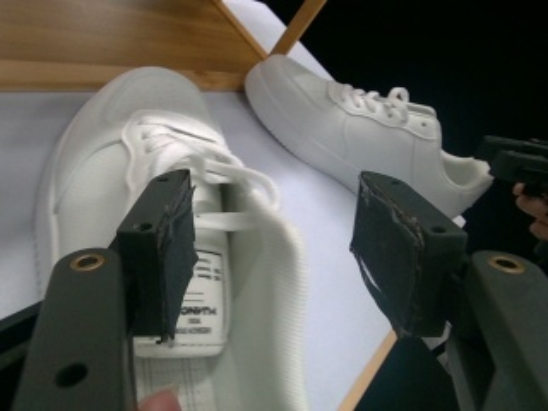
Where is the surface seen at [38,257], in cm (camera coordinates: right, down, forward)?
(-11.3, 2.5, 17.1)

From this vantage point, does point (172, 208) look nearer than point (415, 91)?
Yes

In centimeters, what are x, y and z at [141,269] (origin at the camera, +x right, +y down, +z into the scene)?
(-2.8, 1.3, 7.6)

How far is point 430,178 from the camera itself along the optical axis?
0.387m

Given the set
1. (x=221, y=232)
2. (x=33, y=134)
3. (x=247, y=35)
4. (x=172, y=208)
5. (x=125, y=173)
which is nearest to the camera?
(x=172, y=208)

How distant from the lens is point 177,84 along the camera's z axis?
237 millimetres

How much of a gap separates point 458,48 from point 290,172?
1.041m

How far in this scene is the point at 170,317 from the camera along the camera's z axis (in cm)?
8.1

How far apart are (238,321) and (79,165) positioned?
3.91 inches

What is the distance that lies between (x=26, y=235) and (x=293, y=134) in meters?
0.261

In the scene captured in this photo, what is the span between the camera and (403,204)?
0.300ft

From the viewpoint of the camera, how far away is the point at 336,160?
1.265 feet

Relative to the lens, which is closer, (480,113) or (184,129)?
(184,129)

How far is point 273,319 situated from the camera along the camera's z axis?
13.5 cm

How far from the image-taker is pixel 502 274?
0.071 m

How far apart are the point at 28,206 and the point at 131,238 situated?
155 millimetres

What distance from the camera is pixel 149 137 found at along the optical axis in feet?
0.532

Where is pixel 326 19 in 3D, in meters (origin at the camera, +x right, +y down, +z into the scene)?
(0.186, -0.668, 1.340)

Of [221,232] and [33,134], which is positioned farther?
[33,134]

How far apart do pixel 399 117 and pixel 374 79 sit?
1009 mm

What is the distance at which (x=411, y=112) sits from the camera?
38.9 cm

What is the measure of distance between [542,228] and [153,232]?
0.421 metres

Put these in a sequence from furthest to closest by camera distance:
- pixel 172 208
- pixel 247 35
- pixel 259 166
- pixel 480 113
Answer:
pixel 480 113
pixel 247 35
pixel 259 166
pixel 172 208
